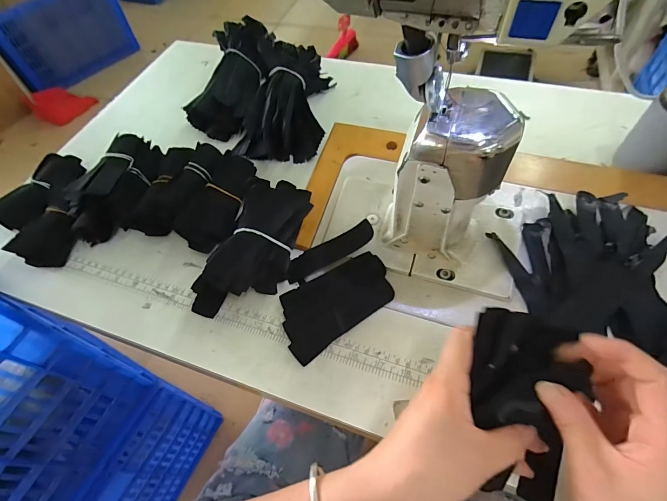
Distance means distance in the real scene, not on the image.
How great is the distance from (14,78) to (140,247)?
1.777 meters

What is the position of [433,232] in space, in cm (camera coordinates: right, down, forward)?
(8.9, -1.6, 31.9)

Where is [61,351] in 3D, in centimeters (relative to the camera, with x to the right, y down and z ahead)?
(-36.8, 13.7, 48.4)

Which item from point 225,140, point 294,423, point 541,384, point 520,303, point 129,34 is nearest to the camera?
point 541,384

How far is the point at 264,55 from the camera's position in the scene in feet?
1.702

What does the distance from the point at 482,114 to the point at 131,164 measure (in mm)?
396

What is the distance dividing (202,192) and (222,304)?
13.3 cm

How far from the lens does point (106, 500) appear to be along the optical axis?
27.05 inches

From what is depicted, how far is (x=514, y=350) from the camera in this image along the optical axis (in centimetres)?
26.0

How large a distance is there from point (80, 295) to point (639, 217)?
59.1cm

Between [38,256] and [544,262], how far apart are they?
0.558 m

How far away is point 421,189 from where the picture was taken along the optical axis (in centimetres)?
26.8

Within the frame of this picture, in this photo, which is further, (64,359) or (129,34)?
(129,34)

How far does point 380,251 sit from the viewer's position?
0.376 meters

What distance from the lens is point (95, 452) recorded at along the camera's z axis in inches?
24.04

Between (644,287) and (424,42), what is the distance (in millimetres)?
302

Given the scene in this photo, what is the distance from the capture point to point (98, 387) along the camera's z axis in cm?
56.7

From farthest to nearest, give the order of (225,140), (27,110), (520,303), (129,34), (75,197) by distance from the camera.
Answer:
1. (129,34)
2. (27,110)
3. (225,140)
4. (75,197)
5. (520,303)

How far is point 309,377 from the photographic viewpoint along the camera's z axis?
330 millimetres

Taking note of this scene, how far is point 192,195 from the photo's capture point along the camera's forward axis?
1.338ft

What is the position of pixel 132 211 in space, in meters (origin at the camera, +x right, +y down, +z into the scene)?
(-0.243, -0.047, 0.431)

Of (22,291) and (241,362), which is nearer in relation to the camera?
(241,362)

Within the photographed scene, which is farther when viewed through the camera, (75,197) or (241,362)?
(75,197)
